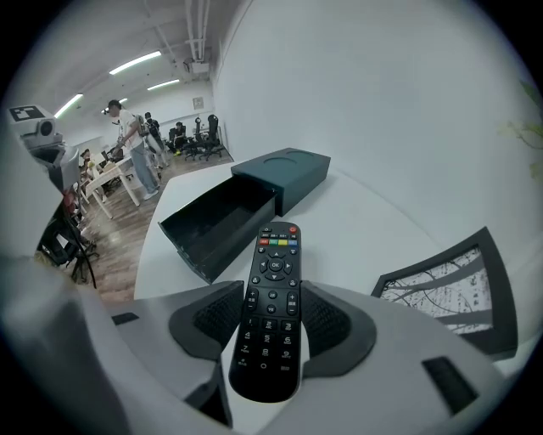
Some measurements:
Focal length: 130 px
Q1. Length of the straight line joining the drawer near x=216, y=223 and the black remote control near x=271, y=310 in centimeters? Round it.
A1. 20 cm

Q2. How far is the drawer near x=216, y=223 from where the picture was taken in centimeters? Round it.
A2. 24 cm

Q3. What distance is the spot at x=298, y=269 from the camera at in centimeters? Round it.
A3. 11 cm

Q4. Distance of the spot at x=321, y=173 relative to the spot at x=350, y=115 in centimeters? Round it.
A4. 24 cm

